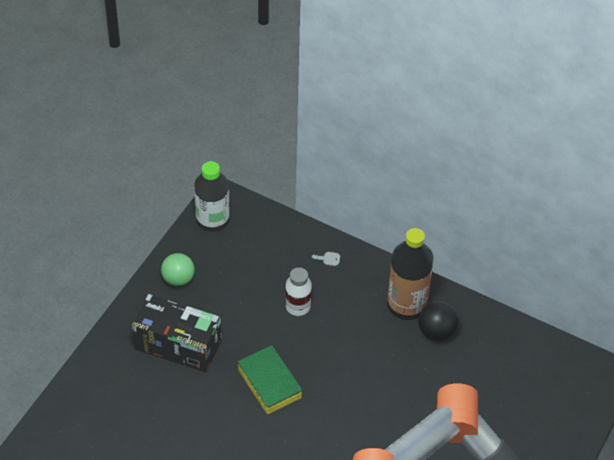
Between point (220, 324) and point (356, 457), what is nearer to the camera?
point (356, 457)

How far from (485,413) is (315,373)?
0.952 ft

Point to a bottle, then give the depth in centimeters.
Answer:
(298, 292), 270.3 centimeters

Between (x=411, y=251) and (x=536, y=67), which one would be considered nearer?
(x=411, y=251)

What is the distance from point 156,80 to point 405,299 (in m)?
1.43

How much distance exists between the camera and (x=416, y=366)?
2696 mm

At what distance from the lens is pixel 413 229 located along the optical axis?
2628mm

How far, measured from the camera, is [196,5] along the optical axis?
161.63 inches

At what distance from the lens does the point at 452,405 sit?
2.25 metres

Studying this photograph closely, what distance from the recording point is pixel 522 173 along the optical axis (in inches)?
120.26

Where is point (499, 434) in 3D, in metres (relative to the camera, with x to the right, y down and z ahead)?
(0.313, 0.334, 2.619)

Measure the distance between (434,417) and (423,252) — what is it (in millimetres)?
466

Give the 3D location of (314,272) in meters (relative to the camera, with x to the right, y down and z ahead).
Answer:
(0.013, 0.075, 2.811)

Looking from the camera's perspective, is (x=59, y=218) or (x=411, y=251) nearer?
(x=411, y=251)

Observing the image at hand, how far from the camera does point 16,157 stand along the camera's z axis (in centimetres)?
378.3

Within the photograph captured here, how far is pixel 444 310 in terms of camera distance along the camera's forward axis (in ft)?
8.82

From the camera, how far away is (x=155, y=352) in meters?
2.69

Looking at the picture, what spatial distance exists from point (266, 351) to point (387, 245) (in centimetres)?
82.2
